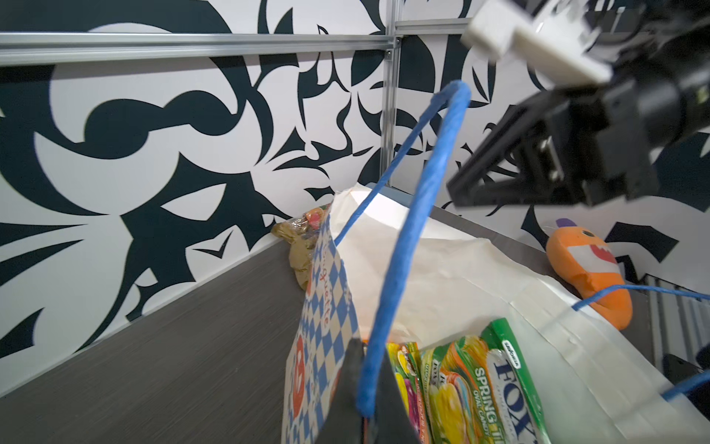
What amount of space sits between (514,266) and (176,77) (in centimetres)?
56.1

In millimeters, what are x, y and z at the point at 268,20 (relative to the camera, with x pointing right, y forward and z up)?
(-188, 484, 350)

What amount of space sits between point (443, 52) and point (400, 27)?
0.144 m

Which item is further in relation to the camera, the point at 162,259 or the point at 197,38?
the point at 162,259

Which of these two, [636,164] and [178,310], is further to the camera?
[178,310]

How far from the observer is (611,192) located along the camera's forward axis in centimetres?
15.3

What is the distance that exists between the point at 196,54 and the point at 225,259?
0.391 meters

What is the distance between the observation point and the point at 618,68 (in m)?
0.155

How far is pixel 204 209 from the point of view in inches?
20.31

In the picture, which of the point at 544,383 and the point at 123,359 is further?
the point at 123,359

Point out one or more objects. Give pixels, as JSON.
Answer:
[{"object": "blue cord handle", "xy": [420, 209]}]

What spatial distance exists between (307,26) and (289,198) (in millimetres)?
377

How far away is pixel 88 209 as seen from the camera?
38.8 centimetres

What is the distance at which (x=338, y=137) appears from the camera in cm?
72.9

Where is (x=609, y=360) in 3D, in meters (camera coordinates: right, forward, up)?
(0.211, 0.213, -0.120)

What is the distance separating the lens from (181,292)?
530mm

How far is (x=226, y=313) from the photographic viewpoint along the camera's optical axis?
18.41 inches

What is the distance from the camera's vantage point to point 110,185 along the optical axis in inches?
15.69
